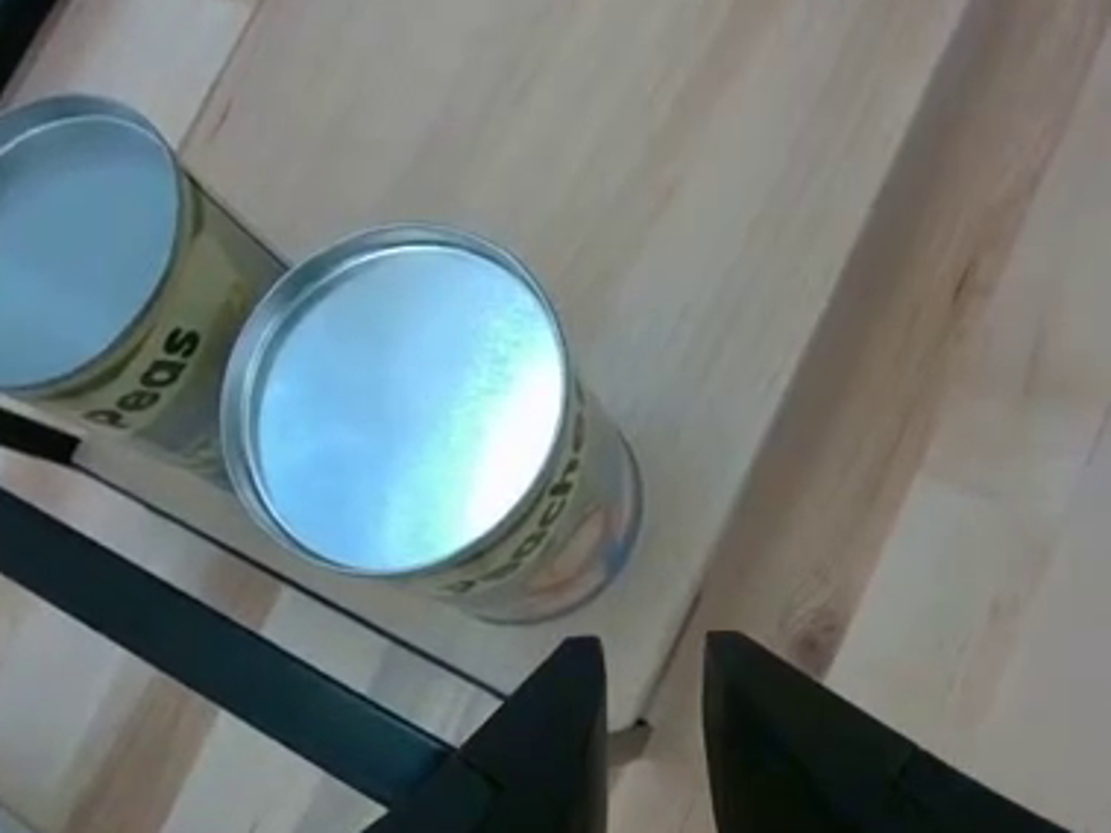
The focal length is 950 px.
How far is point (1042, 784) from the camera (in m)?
0.266
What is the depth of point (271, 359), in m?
0.183
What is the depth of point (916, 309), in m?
0.302
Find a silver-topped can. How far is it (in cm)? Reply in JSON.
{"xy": [89, 277], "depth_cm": 19.7}
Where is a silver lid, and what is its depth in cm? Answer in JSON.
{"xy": [394, 394], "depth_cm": 17.8}
